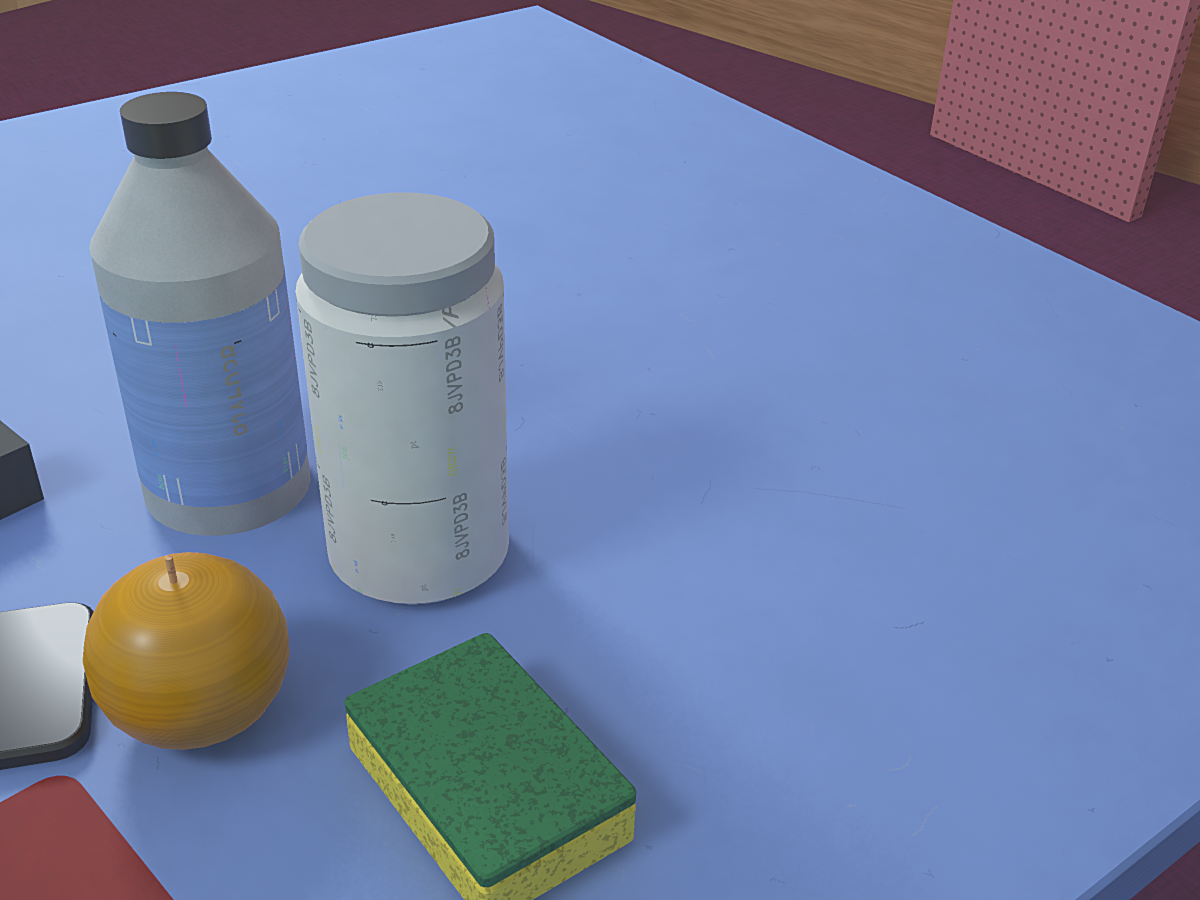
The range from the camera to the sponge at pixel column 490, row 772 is 17.0 inches.
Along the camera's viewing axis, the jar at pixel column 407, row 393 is 18.3 inches out.
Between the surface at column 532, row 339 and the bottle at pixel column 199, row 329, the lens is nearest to the bottle at pixel column 199, row 329.
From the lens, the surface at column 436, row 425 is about 18.7 inches away.
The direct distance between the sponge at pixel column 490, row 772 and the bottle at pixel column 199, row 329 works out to 7.8 inches.
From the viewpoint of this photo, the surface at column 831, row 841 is 17.4 inches away.
